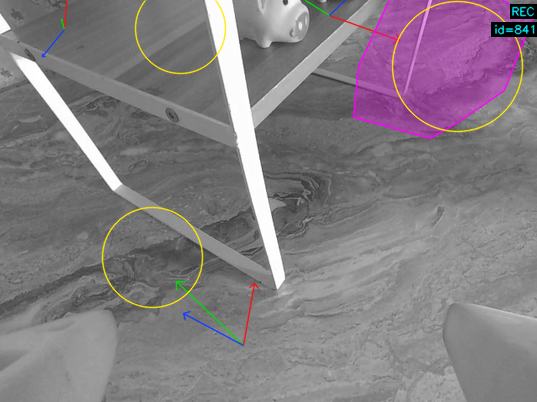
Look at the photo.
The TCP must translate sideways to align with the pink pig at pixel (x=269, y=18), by 0.4 cm to the left.
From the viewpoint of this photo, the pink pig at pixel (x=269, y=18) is 15.8 cm away.
